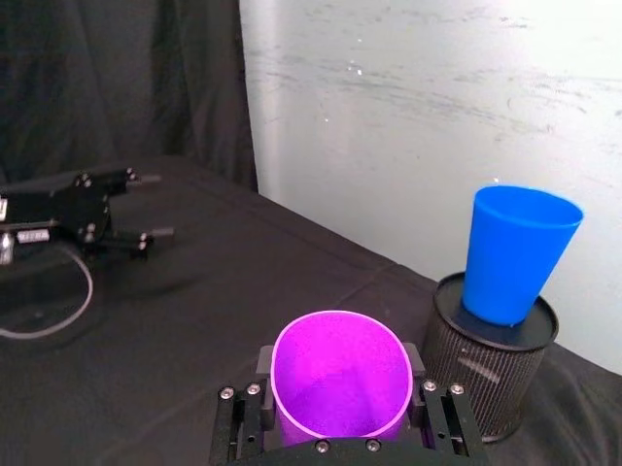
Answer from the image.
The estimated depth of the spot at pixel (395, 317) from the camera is 405 mm.
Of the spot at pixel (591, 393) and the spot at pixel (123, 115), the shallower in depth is the spot at pixel (591, 393).
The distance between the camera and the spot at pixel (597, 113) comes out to 531 mm.
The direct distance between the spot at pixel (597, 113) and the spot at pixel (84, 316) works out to 697 mm.
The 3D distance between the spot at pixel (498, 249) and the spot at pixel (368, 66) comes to 632 mm.
